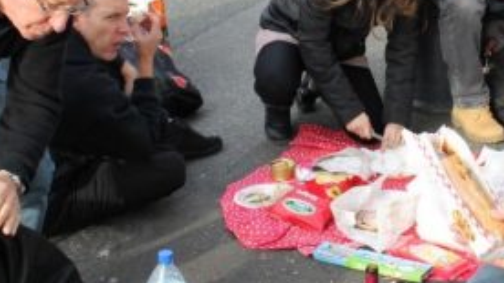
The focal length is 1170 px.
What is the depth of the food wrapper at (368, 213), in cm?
445.3
